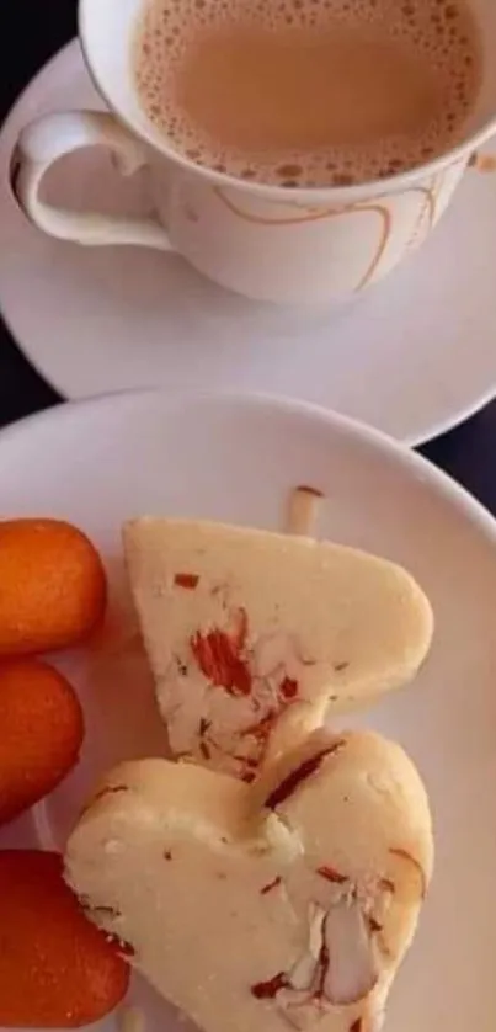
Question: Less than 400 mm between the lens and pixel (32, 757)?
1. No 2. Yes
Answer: 1

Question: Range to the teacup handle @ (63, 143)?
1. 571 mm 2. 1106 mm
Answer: 1

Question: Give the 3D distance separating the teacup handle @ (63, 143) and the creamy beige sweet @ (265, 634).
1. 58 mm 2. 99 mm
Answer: 2

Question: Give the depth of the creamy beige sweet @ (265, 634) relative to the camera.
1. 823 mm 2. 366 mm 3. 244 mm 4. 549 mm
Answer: 4

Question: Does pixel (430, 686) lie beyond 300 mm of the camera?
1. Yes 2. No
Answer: 1

